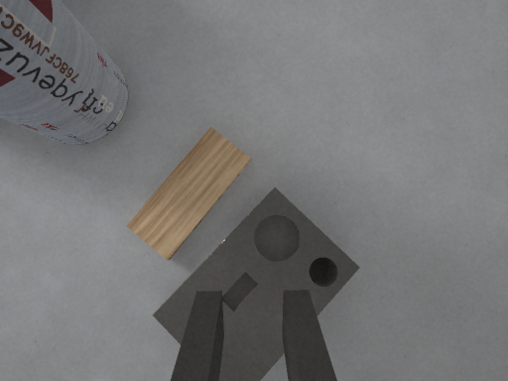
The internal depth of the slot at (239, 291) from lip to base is 0.4 cm.
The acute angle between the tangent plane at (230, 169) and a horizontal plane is 0°.
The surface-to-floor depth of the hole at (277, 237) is 0.4 cm.
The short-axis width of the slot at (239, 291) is 1.0 cm.
